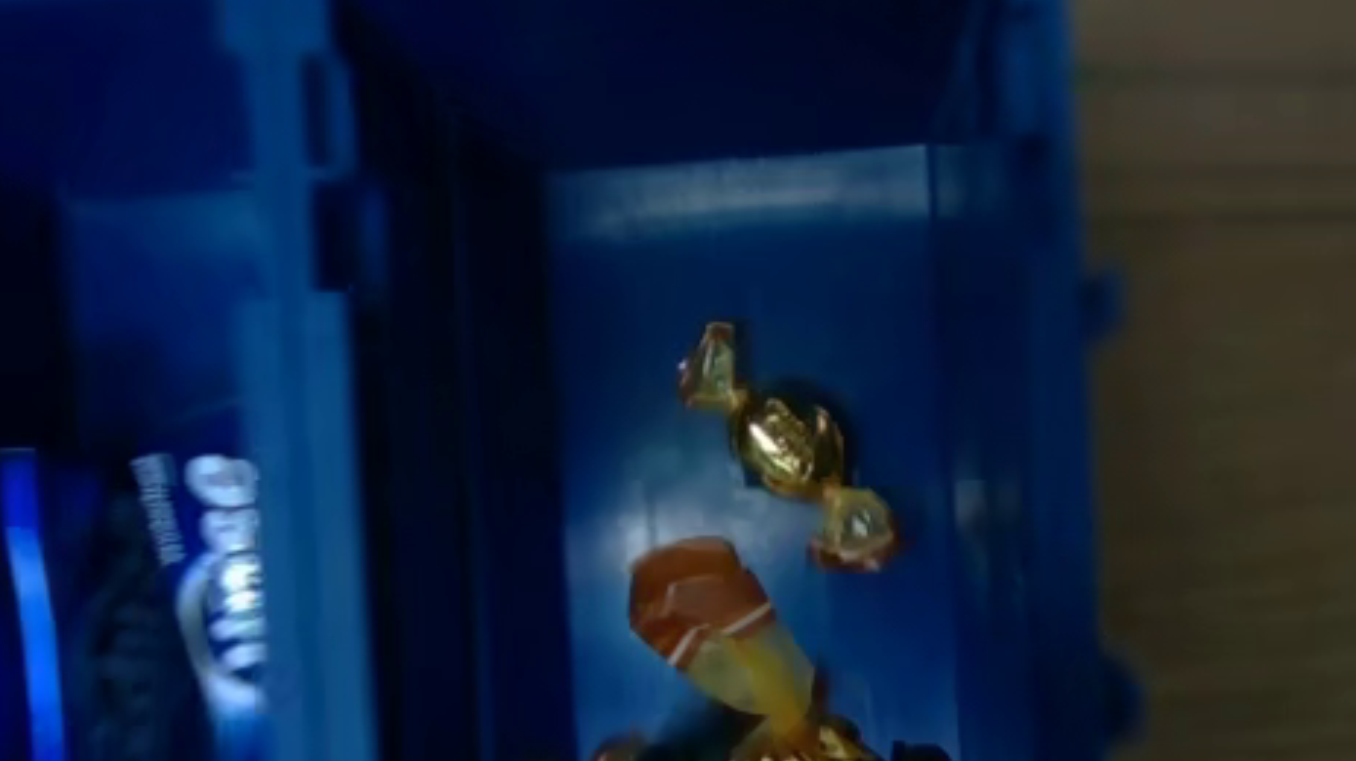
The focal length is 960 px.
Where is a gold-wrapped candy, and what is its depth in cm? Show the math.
Location: (780, 428)
Opposite edges: (702, 341), (884, 559)
Size in pixels = √((884 - 702)² + (559 - 341)²) = 284 px
Real size ≈ 5.8 cm
Depth = focal length × real size / size in pixels = 960 × 5.8 / 284 = 19.6 cm
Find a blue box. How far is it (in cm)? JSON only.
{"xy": [385, 180], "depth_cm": 13.6}
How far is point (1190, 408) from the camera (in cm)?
20.4
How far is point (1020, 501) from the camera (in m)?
0.131
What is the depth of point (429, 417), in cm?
14.5
